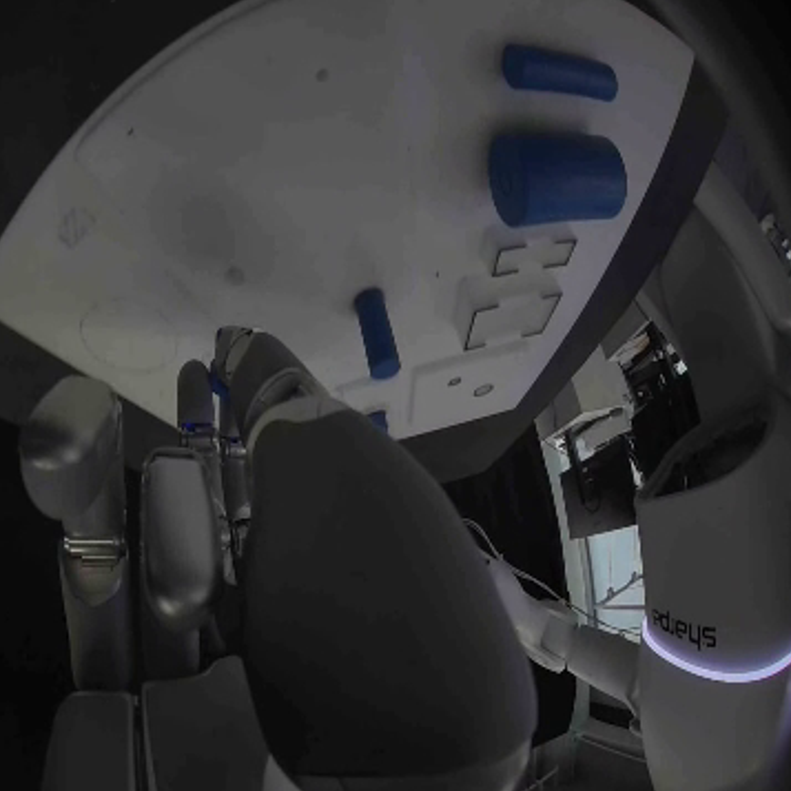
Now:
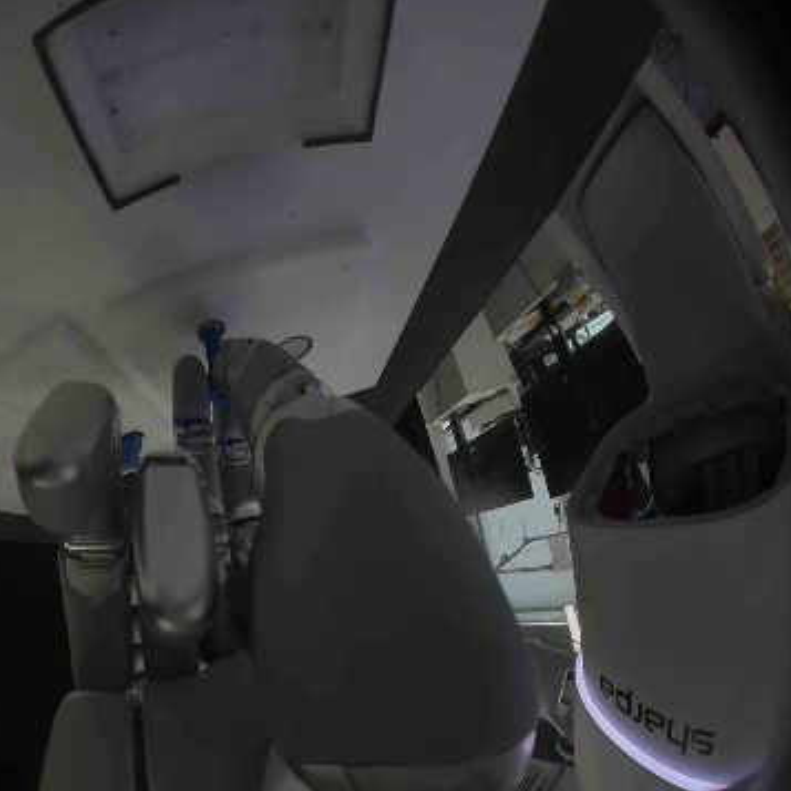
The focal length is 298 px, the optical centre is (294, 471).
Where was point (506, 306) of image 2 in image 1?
[620, 335]
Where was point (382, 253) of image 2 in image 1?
[532, 348]
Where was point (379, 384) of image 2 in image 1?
[517, 408]
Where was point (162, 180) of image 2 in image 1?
[480, 344]
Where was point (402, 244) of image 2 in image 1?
[542, 344]
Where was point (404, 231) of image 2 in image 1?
[543, 339]
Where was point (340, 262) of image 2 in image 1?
[515, 356]
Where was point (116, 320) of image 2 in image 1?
[419, 373]
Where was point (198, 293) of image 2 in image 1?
[458, 368]
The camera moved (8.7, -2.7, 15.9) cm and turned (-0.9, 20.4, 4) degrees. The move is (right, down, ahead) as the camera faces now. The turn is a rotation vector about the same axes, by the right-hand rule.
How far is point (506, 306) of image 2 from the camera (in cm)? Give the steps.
Same point in image 1: (620, 335)
Lens distortion: too large to triangulate
Estimated depth ≈ 81.9 cm
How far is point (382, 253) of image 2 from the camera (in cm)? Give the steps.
Same point in image 1: (532, 348)
Lens distortion: too large to triangulate
Estimated depth ≈ 12.4 cm
